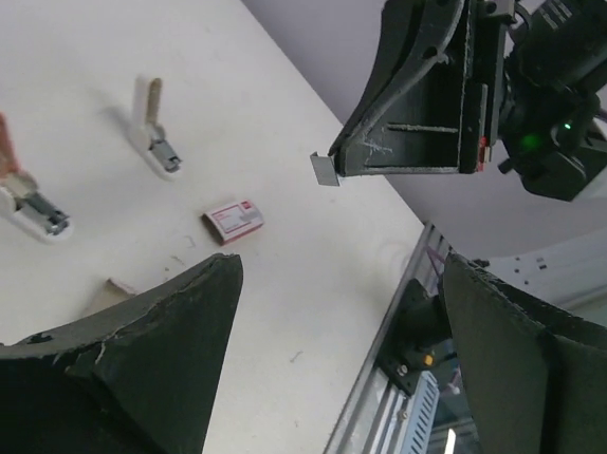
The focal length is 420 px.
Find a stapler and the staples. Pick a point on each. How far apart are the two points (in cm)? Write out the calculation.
Stapler: at (157, 139), depth ≈ 43.0 cm
Staples: at (232, 220), depth ≈ 45.4 cm
Difference across the image ≈ 11.1 cm
Depth difference = 45.4 - 43.0 = 2.4 cm
Straight-line distance = √(difference across the image² + depth difference²) = √(11.1² + 2.4²) = 11.4 cm
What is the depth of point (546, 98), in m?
0.288
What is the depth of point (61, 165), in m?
0.363
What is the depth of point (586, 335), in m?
0.076
